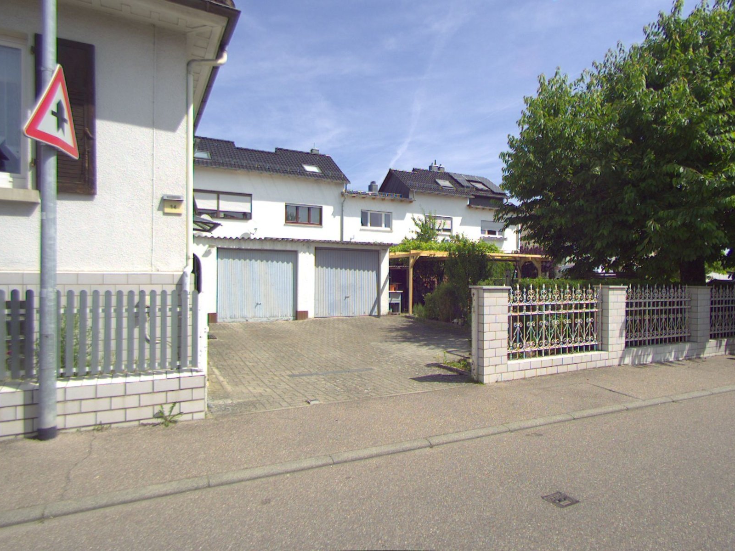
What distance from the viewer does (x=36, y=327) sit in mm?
5194

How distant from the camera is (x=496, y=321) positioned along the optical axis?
6.75m

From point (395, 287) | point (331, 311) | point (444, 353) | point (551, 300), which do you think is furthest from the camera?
point (395, 287)

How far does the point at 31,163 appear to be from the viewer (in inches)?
206

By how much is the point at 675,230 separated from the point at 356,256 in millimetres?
9717

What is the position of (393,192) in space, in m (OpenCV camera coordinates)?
(1.85, -5.63, 31.99)

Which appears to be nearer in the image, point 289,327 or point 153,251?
point 153,251

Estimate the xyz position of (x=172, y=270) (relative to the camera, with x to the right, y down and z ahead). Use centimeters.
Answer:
(-246, -6, 585)

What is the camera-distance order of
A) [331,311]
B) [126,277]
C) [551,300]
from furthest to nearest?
1. [331,311]
2. [551,300]
3. [126,277]

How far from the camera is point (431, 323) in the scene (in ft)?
43.4

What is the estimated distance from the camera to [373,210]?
34607 millimetres

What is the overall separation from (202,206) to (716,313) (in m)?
24.5

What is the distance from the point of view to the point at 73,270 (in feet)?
17.7

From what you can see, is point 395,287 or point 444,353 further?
point 395,287

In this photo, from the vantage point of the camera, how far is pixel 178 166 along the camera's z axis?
5855 mm

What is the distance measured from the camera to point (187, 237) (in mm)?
5944

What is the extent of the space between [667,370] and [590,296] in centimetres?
172

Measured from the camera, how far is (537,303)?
807 centimetres

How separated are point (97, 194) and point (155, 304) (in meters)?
1.40

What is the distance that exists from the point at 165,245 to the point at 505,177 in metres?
8.68

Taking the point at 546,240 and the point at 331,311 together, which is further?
the point at 331,311

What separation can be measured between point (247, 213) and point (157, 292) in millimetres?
23650

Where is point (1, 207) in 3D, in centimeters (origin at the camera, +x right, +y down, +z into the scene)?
(-394, -71, 509)
